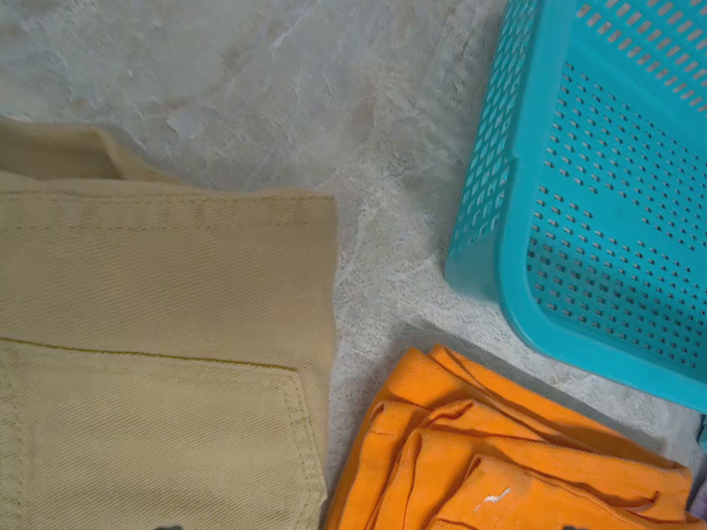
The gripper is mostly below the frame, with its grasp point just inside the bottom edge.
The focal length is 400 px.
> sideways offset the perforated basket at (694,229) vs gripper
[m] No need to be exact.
right: 0.26
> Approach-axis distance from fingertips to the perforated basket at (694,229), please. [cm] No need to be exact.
26
